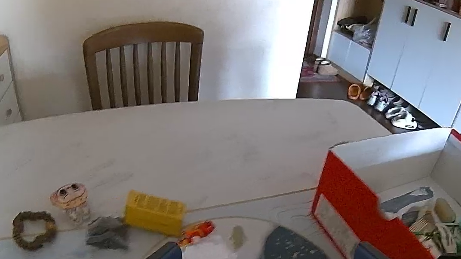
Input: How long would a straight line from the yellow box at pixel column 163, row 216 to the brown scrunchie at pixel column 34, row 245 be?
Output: 17.5 centimetres
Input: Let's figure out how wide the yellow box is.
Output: 4.0 centimetres
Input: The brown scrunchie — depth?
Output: 30.8 centimetres
